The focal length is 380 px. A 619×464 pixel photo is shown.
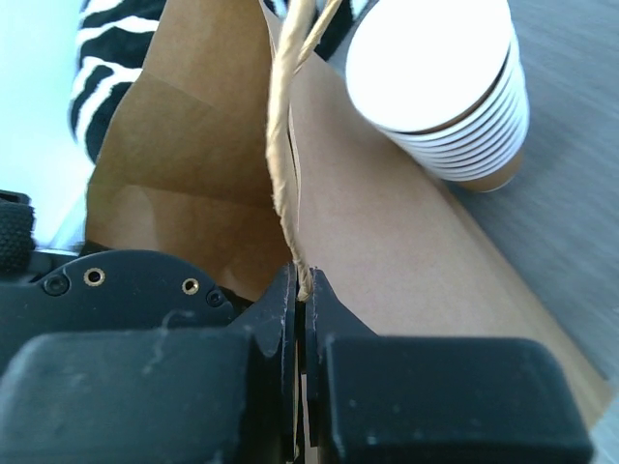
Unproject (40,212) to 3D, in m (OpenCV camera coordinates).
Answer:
(-0.577, -0.041, 0.799)

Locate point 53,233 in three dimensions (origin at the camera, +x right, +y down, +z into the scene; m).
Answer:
(-0.584, 0.004, 0.851)

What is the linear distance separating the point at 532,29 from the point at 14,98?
0.764m

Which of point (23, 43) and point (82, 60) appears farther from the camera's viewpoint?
point (23, 43)

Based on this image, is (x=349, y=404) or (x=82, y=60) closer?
(x=349, y=404)

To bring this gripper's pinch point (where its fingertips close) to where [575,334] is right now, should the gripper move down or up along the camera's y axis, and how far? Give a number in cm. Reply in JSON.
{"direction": "down", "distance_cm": 6.7}

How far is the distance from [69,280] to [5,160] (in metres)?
0.787

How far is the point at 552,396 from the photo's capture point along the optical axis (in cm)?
3.1

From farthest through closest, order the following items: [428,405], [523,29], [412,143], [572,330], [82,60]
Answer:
[82,60] > [523,29] > [572,330] > [412,143] > [428,405]

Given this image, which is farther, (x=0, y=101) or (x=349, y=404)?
(x=0, y=101)

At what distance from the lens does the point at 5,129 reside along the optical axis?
655 millimetres

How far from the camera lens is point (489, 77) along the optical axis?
0.577 feet

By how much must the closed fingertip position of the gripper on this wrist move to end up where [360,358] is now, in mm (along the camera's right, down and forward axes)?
(7, -7, -116)

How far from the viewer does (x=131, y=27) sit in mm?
460

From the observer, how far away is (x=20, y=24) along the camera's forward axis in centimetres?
56.9

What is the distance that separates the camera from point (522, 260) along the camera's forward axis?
33.9cm

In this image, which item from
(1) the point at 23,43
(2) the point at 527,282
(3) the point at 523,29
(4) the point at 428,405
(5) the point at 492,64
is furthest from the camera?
(1) the point at 23,43

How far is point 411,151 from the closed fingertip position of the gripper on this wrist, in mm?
135

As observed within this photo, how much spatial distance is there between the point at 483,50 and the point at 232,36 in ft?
0.403

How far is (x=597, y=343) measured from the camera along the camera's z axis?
30.1cm

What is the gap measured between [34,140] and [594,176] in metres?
0.852

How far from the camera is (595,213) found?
31.6 centimetres

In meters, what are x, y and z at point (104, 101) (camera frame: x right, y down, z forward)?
(-0.272, -0.171, 0.495)

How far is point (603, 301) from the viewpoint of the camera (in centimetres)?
30.3

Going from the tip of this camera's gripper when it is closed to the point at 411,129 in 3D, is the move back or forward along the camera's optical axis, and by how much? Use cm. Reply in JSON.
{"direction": "forward", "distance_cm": 4.7}

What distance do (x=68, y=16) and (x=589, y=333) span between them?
2.622 ft

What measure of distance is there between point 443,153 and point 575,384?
207 millimetres
